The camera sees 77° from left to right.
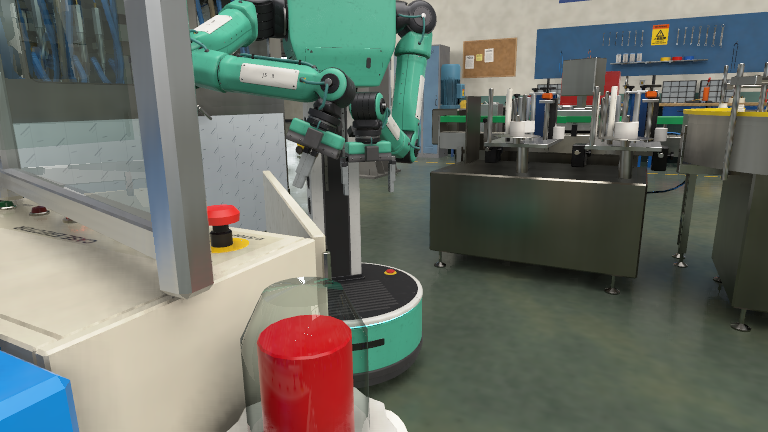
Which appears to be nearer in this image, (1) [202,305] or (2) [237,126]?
(1) [202,305]

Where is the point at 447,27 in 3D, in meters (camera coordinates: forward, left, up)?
(8.206, -1.080, 3.205)

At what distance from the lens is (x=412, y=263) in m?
2.824

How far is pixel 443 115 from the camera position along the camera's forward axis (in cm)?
328.3

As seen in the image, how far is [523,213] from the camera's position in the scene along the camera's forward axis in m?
2.440

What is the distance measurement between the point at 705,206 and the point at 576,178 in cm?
266.0

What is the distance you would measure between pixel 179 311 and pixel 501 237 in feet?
7.504

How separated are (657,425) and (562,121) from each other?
1907 millimetres

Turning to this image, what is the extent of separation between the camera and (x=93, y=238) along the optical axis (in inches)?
20.68

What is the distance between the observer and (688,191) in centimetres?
262.2

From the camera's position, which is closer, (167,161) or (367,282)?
(167,161)

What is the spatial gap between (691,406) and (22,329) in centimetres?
173.8

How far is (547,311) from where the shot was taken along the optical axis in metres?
2.161

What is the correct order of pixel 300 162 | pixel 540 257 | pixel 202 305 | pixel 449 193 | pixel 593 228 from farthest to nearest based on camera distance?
1. pixel 449 193
2. pixel 540 257
3. pixel 593 228
4. pixel 300 162
5. pixel 202 305

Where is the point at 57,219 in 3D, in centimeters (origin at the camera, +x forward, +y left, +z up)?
(61.5, 41.6, -0.4)

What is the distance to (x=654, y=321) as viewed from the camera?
80.79 inches

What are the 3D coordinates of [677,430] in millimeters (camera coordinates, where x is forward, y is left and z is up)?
(1377, -837, -612)

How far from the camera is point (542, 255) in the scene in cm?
244.0

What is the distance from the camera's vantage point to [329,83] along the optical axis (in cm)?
94.6

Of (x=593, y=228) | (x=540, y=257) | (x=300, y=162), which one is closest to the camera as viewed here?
(x=300, y=162)

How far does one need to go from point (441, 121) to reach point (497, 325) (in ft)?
5.331

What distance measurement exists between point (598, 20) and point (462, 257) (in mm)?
5920

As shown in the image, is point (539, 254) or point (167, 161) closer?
point (167, 161)
